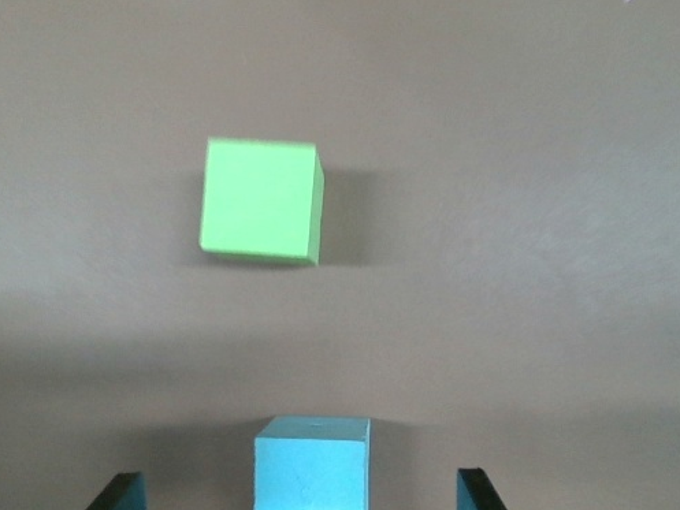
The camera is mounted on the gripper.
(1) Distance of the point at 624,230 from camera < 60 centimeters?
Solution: yes
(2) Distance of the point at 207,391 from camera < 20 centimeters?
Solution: no
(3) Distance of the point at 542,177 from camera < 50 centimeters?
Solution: yes
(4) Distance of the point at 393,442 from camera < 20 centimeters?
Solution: no
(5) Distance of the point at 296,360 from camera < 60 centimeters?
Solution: yes
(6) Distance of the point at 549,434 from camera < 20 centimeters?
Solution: no
